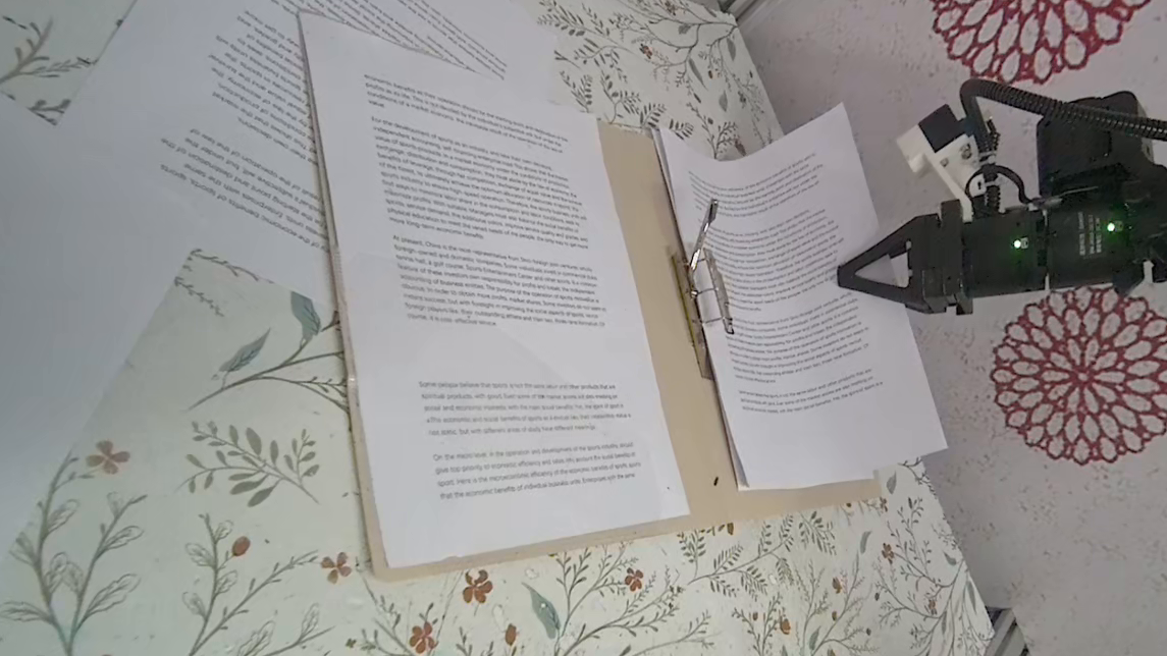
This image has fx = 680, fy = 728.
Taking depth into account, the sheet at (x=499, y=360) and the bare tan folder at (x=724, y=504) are 0.189 metres apart.
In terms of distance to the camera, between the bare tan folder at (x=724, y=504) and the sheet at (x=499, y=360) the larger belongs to the bare tan folder.
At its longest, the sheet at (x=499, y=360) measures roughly 0.297 metres.
